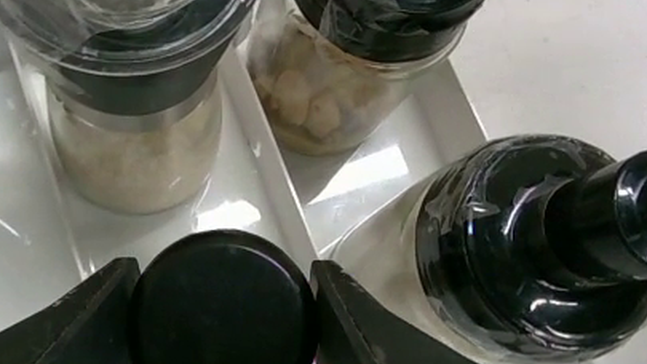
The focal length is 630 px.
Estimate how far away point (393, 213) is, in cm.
19.2
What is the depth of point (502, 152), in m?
0.15
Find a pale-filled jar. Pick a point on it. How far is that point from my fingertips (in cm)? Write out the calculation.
Where the fingertips would meet: at (224, 274), depth ~ 14.9 cm
Pale-filled jar: at (531, 256), depth ~ 14.2 cm
Forward = object depth - fingertip depth = 14.2 - 14.9 = -0.7 cm
Right of the fingertips ~ 7.1 cm
Down from the fingertips ~ -0.5 cm
Total distance = sqrt(forward**2 + right**2 + down**2) = sqrt((-0.7)**2 + 7.1**2 + (-0.5)**2) = 7.2 cm
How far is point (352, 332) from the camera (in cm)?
9.7
